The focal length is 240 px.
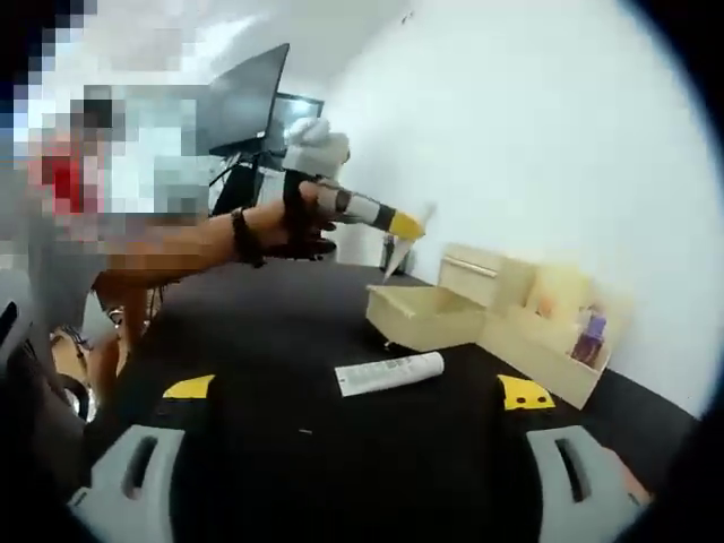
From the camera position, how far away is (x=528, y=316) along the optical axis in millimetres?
314

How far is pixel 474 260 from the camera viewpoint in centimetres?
36.3

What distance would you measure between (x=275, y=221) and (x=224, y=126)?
2.311ft

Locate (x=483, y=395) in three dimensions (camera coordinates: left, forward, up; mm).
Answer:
(-137, 213, -137)

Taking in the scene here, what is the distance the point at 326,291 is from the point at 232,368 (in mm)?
316

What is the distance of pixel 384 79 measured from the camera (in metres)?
1.08

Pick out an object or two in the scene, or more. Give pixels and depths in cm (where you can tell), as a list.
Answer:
- white tube (390, 372): 22.4 cm
- wooden drawer (421, 317): 28.5 cm
- wooden organizer (543, 322): 28.7 cm
- purple bottle (589, 335)

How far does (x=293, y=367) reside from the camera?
230mm

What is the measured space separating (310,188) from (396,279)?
546mm

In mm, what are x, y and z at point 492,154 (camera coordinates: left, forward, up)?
(-365, 528, 320)

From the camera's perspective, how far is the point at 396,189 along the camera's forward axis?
38.03 inches

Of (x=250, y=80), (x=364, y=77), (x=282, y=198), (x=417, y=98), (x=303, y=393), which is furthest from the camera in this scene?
(x=364, y=77)

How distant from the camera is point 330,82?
2.08 m

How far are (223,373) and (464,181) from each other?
72.5 cm

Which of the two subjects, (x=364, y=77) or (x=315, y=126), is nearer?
(x=315, y=126)

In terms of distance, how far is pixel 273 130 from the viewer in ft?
3.86

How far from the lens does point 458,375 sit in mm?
255

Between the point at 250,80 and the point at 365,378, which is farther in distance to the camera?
the point at 250,80
